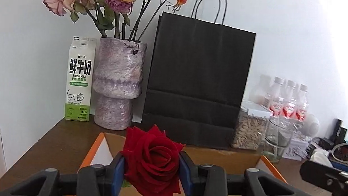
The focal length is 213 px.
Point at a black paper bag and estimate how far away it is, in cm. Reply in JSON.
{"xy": [197, 81], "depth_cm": 53.1}
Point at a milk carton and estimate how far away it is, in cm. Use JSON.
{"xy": [79, 78], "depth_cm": 54.8}
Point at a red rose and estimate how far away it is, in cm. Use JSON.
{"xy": [154, 164], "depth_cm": 13.2}
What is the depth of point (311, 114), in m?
0.652
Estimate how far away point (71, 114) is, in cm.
57.2
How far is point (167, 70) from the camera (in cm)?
52.7
